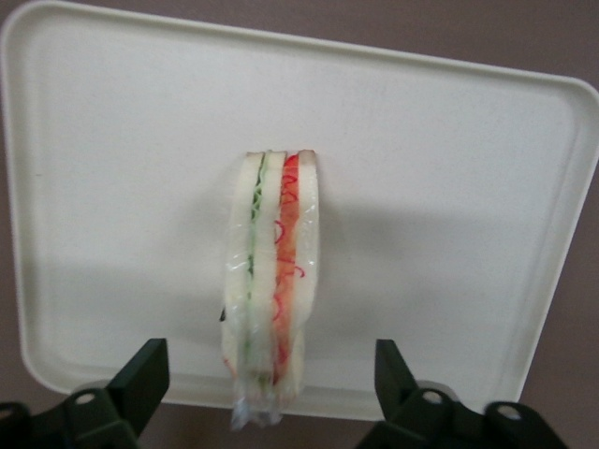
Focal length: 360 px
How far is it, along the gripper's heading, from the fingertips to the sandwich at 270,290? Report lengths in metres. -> Approx. 0.024 metres.
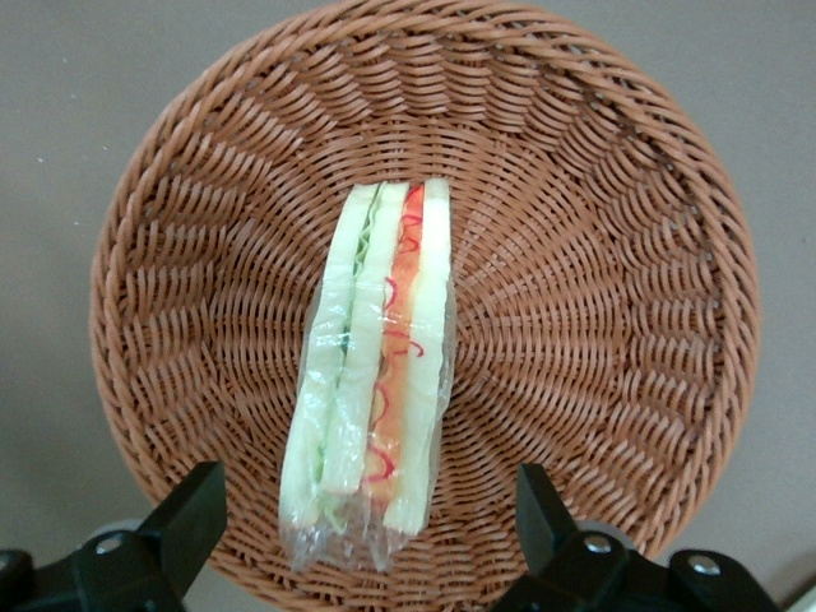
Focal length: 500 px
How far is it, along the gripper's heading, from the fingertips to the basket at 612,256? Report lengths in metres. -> Approx. 0.096 metres.
